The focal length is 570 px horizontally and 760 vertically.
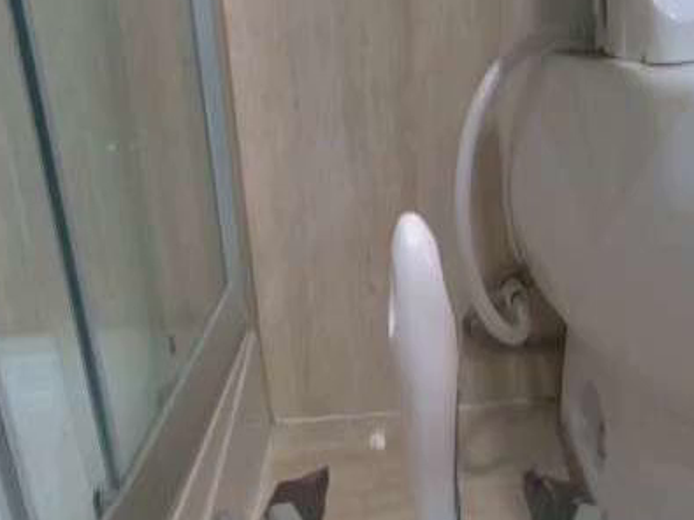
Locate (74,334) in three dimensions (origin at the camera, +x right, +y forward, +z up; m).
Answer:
(-0.183, 0.403, -0.039)

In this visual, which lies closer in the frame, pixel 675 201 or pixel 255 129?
pixel 675 201

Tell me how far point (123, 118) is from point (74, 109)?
10.2cm

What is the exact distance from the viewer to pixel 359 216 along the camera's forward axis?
76.6 cm

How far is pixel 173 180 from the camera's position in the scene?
2.136ft

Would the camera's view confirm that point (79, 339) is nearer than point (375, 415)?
Yes

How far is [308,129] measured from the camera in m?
0.758

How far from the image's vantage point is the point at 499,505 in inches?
27.64

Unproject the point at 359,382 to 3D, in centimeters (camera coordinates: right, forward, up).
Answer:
(1.7, 78.8, -12.8)

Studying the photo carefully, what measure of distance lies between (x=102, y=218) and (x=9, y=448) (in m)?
0.160

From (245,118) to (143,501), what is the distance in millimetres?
408

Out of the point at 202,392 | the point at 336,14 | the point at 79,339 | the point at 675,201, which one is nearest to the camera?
the point at 675,201

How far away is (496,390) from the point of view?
85.7 centimetres

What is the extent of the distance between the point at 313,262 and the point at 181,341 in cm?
21.0

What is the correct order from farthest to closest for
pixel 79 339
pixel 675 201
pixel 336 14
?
pixel 336 14 → pixel 79 339 → pixel 675 201

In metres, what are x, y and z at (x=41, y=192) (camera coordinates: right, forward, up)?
(-0.187, 0.374, 0.030)

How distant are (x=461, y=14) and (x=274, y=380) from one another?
444 millimetres

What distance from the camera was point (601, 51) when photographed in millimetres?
471

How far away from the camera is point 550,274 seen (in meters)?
0.574

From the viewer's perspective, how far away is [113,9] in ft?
1.716

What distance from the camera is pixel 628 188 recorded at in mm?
403

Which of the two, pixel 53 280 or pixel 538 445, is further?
pixel 538 445

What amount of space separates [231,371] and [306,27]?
33.7cm
